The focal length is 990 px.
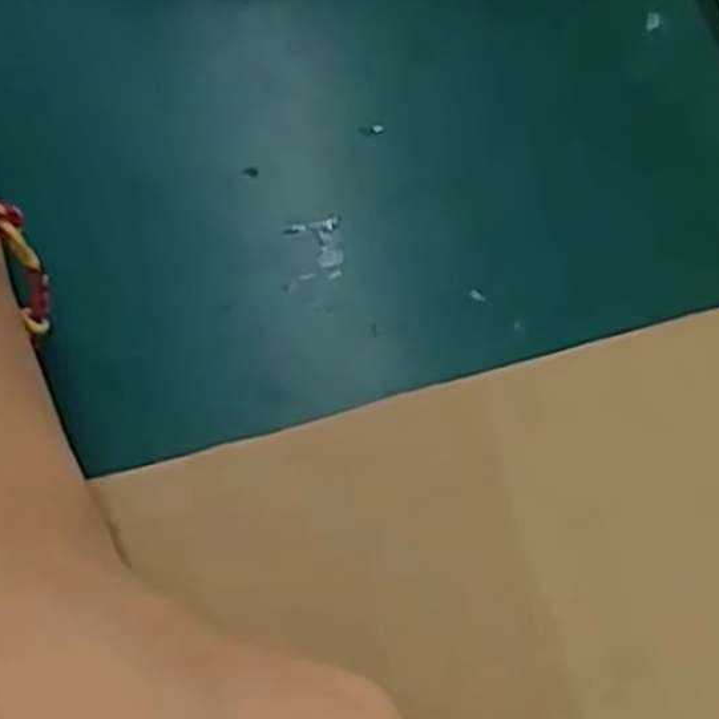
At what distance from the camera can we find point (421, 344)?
215 millimetres

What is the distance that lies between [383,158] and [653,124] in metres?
0.07

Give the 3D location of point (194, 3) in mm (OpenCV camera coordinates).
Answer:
(-41, -93, 279)

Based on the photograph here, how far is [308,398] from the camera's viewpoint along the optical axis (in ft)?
0.69

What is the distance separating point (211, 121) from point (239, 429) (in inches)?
3.47

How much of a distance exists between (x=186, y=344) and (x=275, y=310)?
0.066 ft

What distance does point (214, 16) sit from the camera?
0.906ft

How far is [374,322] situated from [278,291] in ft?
0.07

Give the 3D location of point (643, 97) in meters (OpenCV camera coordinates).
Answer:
(0.072, -0.066, 0.248)

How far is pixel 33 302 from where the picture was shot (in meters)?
0.21

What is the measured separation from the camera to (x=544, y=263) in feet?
0.74

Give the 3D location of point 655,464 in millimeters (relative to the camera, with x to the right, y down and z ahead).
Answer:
(60, 21, 194)

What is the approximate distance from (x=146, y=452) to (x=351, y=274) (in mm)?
59

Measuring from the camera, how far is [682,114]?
0.24 m

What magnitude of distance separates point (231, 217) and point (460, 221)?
2.08 inches

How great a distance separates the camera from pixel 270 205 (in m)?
0.24

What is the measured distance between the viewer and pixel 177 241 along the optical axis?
237 mm

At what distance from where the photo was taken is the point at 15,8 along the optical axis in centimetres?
28.0
